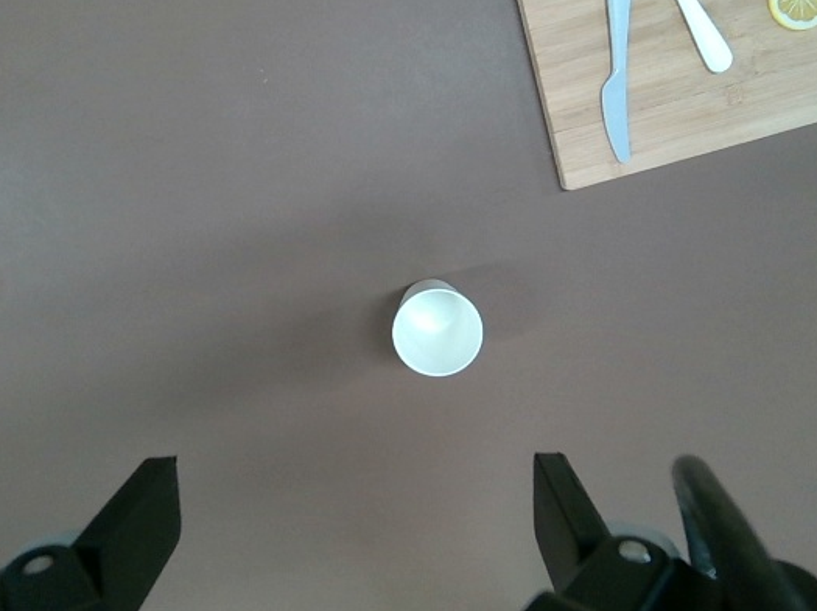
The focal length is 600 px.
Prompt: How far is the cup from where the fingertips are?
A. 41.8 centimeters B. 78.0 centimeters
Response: A

